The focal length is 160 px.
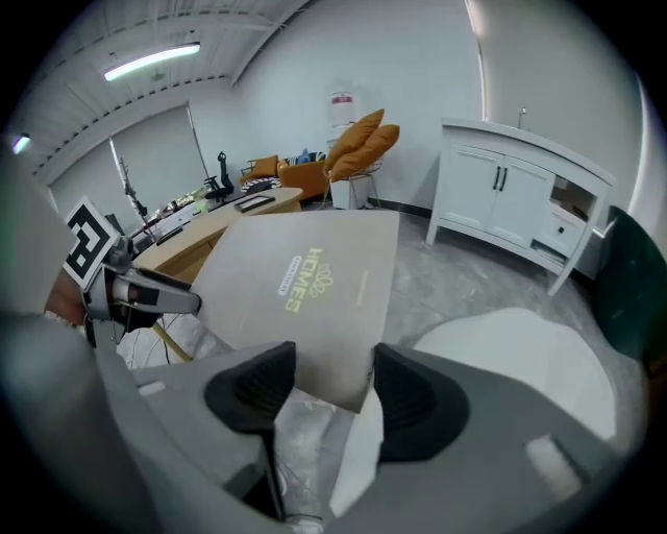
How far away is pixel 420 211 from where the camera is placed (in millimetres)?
1314

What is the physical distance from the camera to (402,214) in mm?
1405

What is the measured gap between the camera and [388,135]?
660 mm

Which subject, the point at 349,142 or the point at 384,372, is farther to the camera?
the point at 349,142

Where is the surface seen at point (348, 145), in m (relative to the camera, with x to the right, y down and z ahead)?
(0.080, -0.740, 0.802)

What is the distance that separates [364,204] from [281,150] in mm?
1782

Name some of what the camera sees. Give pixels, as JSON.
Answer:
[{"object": "white cabinet", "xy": [511, 193]}]

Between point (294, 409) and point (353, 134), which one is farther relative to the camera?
point (353, 134)

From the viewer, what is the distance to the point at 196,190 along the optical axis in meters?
2.565

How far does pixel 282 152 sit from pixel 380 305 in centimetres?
294.4

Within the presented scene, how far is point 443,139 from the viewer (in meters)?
0.582

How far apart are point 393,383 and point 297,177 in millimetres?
1834

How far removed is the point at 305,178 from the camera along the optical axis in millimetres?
1586

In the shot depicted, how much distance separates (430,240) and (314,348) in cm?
111.0

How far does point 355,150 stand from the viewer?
2.643 feet

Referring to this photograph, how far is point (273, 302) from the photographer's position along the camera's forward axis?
0.391ft

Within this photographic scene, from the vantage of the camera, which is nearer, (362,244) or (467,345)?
(362,244)

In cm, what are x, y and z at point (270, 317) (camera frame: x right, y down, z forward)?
(-5.0, 3.7, 11.5)
